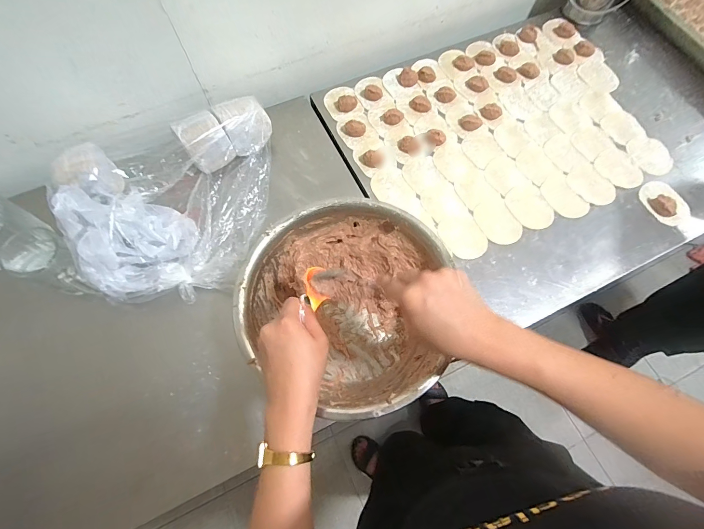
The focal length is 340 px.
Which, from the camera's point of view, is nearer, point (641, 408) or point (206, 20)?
point (641, 408)

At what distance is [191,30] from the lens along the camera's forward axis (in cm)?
55.6

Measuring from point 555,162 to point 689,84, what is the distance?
1.274 feet

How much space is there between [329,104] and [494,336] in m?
0.599

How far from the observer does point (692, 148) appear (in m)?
0.675

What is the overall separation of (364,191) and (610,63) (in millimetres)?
656

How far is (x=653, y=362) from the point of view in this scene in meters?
1.275

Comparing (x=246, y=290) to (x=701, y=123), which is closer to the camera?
(x=246, y=290)

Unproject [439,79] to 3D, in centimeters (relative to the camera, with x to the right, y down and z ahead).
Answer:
(19.0, -40.2, 73.8)

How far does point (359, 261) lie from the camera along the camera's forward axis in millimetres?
526

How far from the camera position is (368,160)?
639mm

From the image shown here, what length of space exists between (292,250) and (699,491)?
0.481 metres

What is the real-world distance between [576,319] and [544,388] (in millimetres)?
1307

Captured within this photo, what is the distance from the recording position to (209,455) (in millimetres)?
476

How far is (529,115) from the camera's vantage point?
2.318ft

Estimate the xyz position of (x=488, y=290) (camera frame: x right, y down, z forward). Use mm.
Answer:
(226, 43, 559)

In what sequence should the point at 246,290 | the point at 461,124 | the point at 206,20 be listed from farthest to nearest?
the point at 461,124 > the point at 206,20 > the point at 246,290

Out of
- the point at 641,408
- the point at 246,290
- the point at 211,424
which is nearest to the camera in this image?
the point at 641,408

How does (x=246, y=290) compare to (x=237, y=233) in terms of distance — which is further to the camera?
(x=237, y=233)

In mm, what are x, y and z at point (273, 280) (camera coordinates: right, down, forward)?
(-119, 24, 513)

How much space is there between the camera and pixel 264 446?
1.032 feet

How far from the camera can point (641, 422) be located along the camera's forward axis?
0.263 meters

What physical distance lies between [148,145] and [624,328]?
1.241 m
